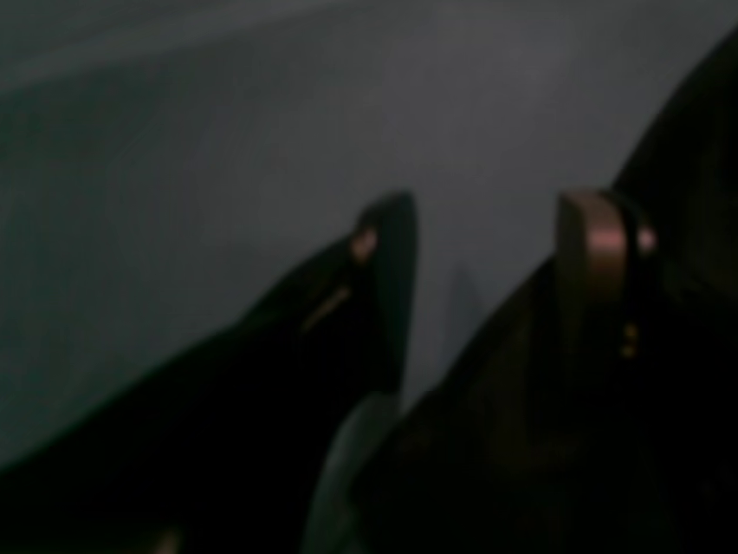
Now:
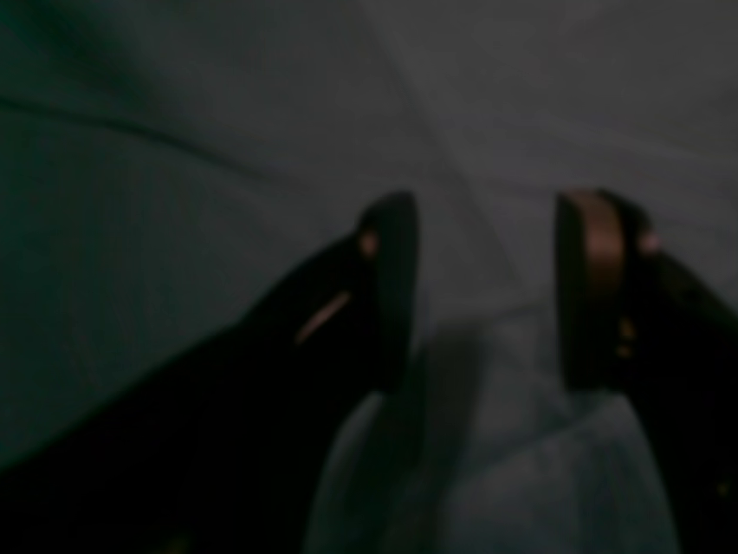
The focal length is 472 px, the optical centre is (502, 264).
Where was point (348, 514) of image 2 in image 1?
out of view
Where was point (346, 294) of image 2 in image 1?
on the gripper
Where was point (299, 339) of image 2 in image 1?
on the gripper
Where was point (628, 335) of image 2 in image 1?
on the gripper
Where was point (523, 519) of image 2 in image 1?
out of view
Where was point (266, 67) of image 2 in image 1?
out of view
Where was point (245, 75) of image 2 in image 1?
out of view
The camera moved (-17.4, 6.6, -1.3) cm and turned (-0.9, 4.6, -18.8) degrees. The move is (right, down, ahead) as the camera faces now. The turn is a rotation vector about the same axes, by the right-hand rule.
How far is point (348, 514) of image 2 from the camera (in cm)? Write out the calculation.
Same point in image 1: out of view, so can't triangulate
Depth by eye ≈ 15.1 cm
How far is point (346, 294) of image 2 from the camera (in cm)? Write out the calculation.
Same point in image 1: it moves with the camera, so can't triangulate
Depth by eye ≈ 7.9 cm
